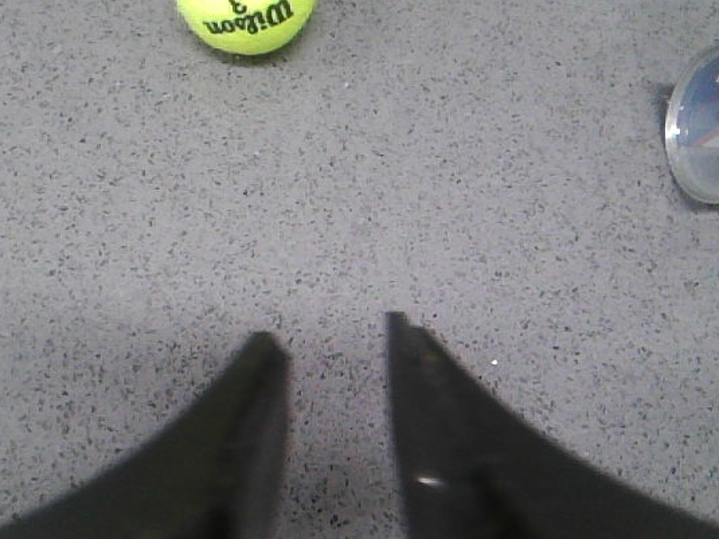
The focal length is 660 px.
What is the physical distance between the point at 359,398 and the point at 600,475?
0.207m

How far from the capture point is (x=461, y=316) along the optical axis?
0.298 m

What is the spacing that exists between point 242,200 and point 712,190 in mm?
237

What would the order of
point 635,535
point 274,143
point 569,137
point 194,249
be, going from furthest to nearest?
1. point 569,137
2. point 274,143
3. point 194,249
4. point 635,535

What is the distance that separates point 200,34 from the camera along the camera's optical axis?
0.304 meters

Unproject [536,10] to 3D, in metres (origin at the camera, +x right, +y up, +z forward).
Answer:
(0.102, 0.149, 0.376)

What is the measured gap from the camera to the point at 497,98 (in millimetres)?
348

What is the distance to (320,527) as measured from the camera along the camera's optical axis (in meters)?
0.257

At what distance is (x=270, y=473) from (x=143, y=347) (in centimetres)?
18.5

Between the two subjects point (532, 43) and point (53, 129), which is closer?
point (53, 129)

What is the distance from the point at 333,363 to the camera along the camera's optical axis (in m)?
0.280

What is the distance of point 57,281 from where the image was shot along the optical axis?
0.274m

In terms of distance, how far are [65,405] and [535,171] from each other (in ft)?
0.785

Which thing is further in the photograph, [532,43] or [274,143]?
[532,43]

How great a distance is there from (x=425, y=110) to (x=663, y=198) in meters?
0.128

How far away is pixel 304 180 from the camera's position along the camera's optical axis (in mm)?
310

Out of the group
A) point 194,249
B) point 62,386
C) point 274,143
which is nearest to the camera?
point 62,386

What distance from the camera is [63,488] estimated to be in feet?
0.801

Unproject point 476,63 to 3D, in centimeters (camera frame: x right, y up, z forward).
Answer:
(6.3, 11.2, 35.4)

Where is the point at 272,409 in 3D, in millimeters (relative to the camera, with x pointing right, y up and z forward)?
(-13, -21, 102)

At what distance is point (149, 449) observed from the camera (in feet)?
0.260

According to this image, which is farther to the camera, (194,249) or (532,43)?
(532,43)

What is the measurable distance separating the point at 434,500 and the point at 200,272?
0.215 meters
